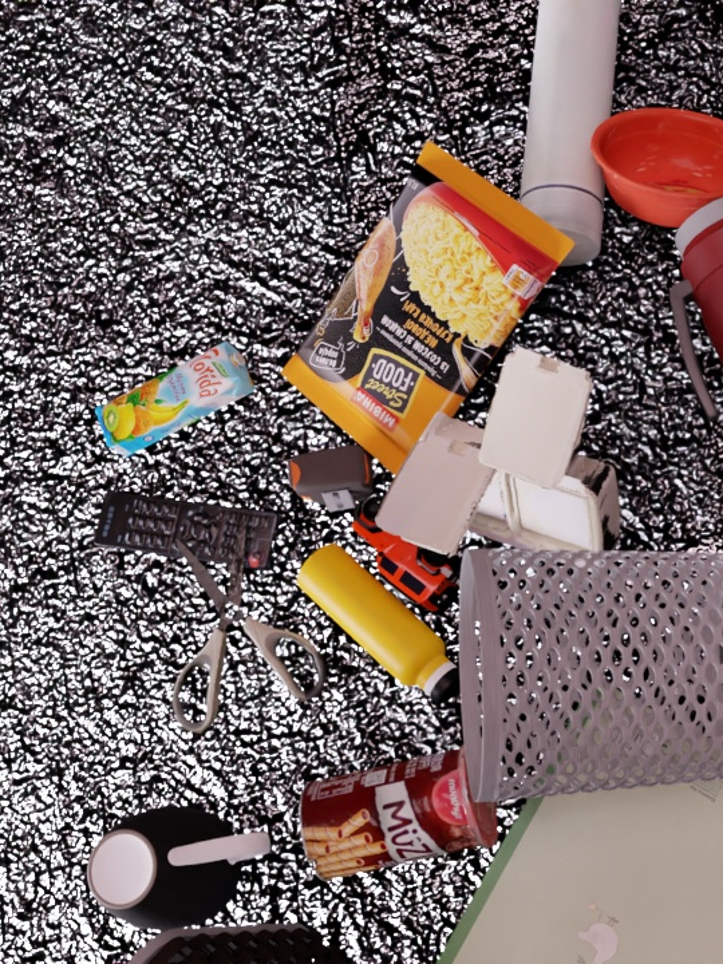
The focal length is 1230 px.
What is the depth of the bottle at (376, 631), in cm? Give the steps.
Edge pixels: (309, 557), (452, 691)
Real size ≈ 14.4 cm
Size in the image = √((452 − 309)² + (691 − 557)²) = 196 px
Depth = focal length × real size / size in the image = 1230 × 14.4 / 196 = 90.4 cm
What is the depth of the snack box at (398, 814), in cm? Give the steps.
Edge pixels: (304, 844), (495, 806)
Real size ≈ 13.4 cm
Size in the image = √((495 − 304)² + (844 − 806)²) = 195 px
Depth = focal length × real size / size in the image = 1230 × 13.4 / 195 = 84.5 cm
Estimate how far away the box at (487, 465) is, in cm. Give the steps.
Edge pixels: (376, 519), (619, 519)
Real size ≈ 16.2 cm
Size in the image = 619 − 376 = 243 px
Depth = focal length × real size / size in the image = 1230 × 16.2 / 243 = 82.0 cm
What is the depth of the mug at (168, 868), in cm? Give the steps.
Edge pixels: (91, 851), (270, 851)
Real size ≈ 12.5 cm
Size in the image = 270 − 91 = 179 px
Depth = focal length × real size / size in the image = 1230 × 12.5 / 179 = 85.9 cm
